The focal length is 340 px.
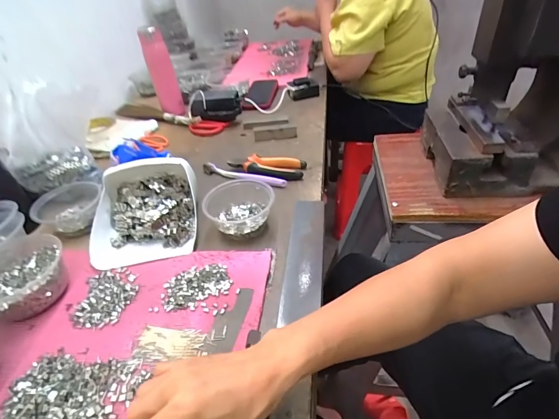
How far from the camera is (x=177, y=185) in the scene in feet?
1.87

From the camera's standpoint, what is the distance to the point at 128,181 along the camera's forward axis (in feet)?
1.87

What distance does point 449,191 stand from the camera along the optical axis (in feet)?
1.92

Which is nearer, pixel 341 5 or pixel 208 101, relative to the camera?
pixel 208 101

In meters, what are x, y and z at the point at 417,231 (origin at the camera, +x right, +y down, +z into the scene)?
(0.241, 0.038, 0.589)

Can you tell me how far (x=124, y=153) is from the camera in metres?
0.62

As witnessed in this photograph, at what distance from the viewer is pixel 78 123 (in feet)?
2.21

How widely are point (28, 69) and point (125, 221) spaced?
0.79 m

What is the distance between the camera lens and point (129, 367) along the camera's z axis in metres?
0.36

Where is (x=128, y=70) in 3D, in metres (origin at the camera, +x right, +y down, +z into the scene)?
(-0.462, -0.424, 1.033)

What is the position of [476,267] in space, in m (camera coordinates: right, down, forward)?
(0.185, 0.054, 0.317)

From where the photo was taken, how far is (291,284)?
431 mm

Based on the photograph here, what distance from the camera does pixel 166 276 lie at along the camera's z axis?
453 millimetres

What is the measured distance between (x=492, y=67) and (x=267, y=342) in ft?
1.73

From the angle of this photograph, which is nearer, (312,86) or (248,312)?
(248,312)

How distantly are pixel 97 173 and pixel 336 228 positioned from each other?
107.7 centimetres

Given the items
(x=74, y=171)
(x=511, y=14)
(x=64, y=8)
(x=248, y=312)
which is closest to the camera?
(x=248, y=312)

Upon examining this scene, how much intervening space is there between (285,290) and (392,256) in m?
0.29

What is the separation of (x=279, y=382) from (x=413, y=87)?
1076 millimetres

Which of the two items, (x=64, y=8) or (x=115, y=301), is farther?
(x=64, y=8)

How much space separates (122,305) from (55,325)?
80mm

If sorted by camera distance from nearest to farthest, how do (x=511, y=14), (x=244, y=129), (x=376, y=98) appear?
(x=511, y=14) → (x=244, y=129) → (x=376, y=98)

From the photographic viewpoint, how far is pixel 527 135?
22.08 inches
